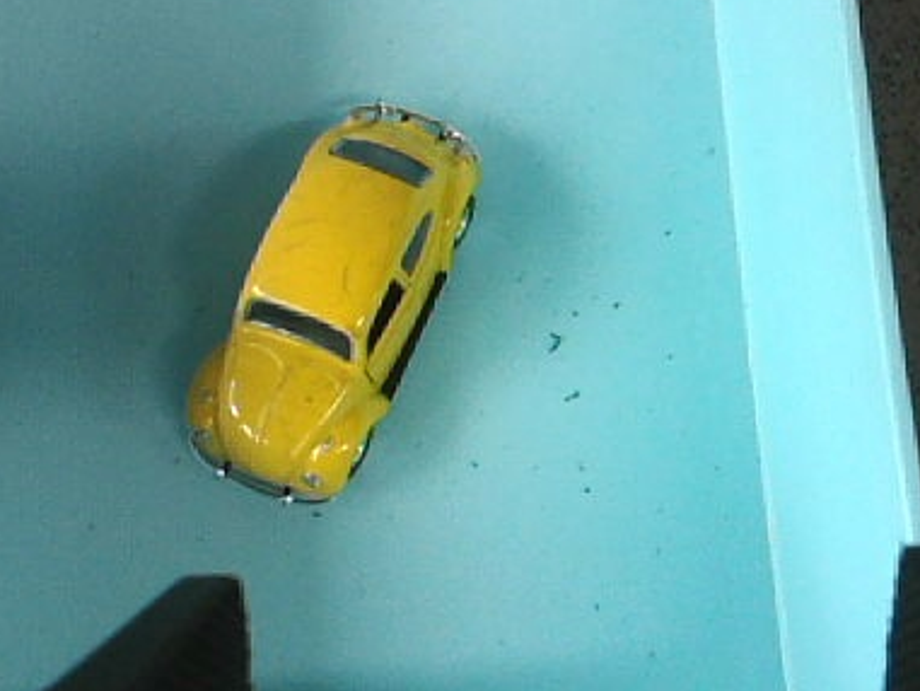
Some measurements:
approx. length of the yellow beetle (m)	0.113
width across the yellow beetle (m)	0.047
